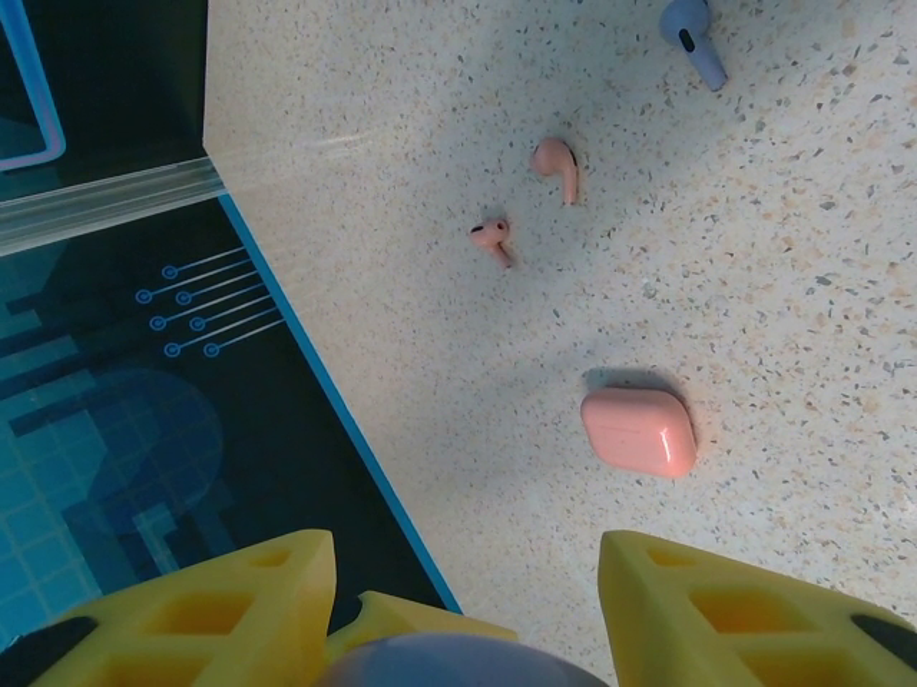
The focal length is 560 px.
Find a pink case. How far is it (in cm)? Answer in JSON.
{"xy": [639, 431], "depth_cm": 26.6}
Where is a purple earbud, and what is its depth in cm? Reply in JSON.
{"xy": [695, 36], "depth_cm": 18.4}
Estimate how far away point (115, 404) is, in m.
0.621
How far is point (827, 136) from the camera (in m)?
0.177
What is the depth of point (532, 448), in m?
0.382
